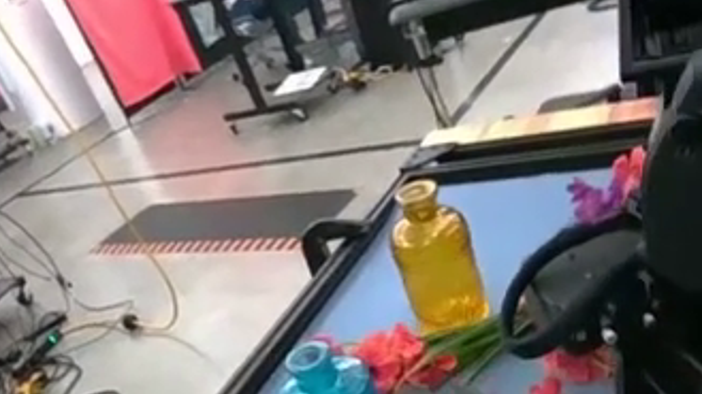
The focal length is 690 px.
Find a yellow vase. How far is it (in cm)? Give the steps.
Pixel: (434, 245)
Edge pixels: (397, 264), (470, 246)
Apparent size = sqrt((470 - 397)^2 + (264 - 246)^2) = 75 px
Real size: about 5.8 cm
Distance from the camera = focal length * real size / apparent size = 690 * 5.8 / 75 = 53.4 cm
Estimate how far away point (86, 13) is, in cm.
525.6
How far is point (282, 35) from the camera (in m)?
4.624
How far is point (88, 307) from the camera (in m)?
3.086
